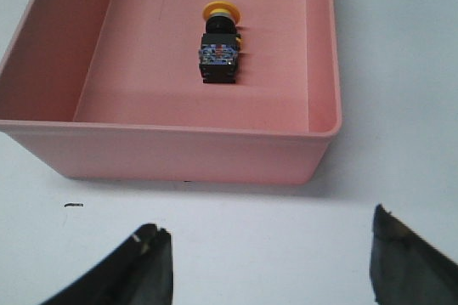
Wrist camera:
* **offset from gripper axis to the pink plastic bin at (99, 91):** 160 mm to the left, then 30 mm down
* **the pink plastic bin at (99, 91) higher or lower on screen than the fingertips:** higher
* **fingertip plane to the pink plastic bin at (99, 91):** 295 mm
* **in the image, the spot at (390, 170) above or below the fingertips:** above
